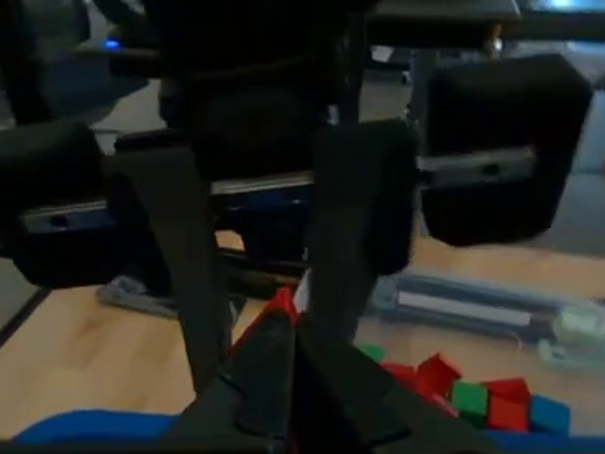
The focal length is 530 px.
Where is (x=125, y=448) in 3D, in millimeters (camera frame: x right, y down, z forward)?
(-12, 15, 33)

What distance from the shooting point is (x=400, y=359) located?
22.94 inches

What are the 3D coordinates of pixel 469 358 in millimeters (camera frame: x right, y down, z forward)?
(180, 143, 593)

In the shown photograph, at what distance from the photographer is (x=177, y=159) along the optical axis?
0.16 metres

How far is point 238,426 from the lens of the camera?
0.197 feet

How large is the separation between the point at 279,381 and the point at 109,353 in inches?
22.88

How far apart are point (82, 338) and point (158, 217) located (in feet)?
1.75

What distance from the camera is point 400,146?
157 millimetres

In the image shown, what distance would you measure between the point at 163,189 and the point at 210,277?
34 mm

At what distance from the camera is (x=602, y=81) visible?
2.19 m

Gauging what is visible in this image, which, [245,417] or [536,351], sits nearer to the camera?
[245,417]

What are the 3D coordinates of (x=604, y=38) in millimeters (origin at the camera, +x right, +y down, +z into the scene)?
(1156, -728, 2197)

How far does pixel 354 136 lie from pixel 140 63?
97.3 centimetres

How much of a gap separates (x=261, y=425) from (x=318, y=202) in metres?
0.10

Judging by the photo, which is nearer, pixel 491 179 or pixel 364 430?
pixel 364 430

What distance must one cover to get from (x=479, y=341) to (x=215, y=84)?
52.3cm

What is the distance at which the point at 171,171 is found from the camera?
15.7cm

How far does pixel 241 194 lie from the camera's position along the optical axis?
178mm

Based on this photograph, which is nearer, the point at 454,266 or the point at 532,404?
the point at 532,404

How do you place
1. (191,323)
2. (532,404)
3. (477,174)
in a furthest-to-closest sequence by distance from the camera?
(532,404) > (477,174) > (191,323)

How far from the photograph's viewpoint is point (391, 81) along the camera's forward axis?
349.1cm

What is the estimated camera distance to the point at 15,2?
53.5cm

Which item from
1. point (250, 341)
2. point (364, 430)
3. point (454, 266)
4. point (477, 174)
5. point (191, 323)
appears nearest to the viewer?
point (364, 430)
